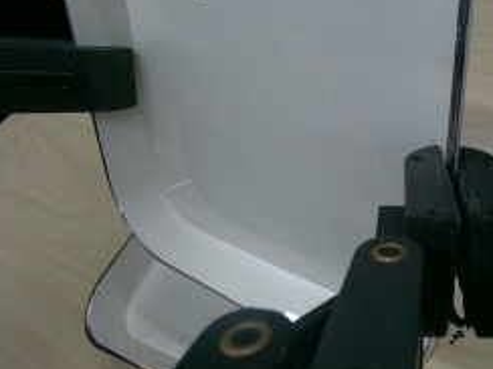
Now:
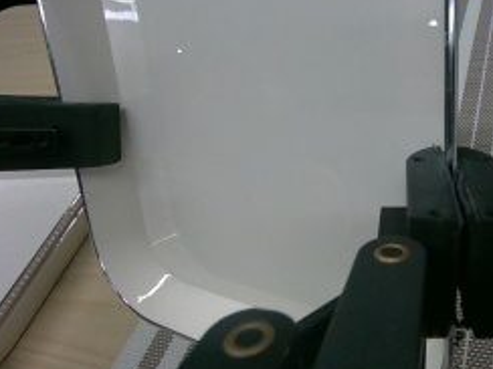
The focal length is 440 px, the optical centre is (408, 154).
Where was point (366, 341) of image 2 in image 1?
on the gripper
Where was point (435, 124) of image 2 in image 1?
moved
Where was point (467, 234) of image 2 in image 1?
on the gripper
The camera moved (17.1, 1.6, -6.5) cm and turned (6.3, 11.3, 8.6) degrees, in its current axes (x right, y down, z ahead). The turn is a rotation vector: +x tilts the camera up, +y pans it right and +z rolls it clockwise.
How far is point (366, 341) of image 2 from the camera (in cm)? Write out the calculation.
Match in image 1: it moves with the camera, so can't triangulate
Depth by eye ≈ 5.2 cm
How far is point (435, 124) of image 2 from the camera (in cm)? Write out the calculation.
Match in image 1: it moved, so can't triangulate
Depth by eye ≈ 12.3 cm
